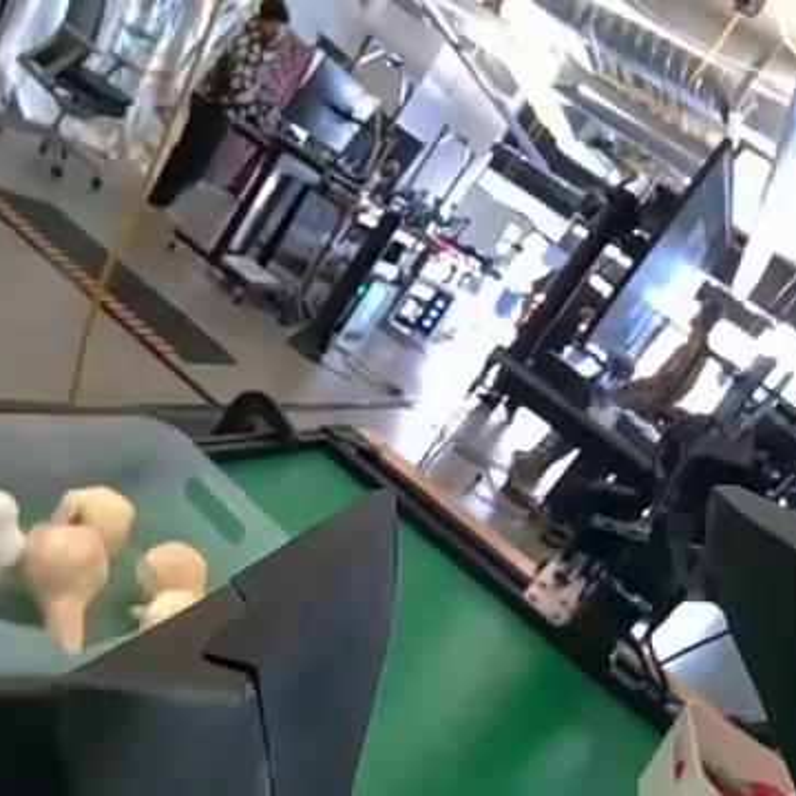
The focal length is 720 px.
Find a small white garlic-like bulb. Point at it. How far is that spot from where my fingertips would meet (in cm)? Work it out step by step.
Where the fingertips would meet: pixel (547, 531), depth ≈ 11.0 cm
Small white garlic-like bulb: pixel (93, 507), depth ≈ 41.3 cm
Forward = object depth - fingertip depth = 41.3 - 11.0 = 30.3 cm
Right of the fingertips ≈ -23.5 cm
Down from the fingertips ≈ 4.0 cm
Distance = √(forward² + right² + down²) = √(30.3² + (-23.5)² + 4.0²) = 38.6 cm
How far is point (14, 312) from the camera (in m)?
2.665
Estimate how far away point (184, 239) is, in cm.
477.7
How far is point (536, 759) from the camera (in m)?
0.549
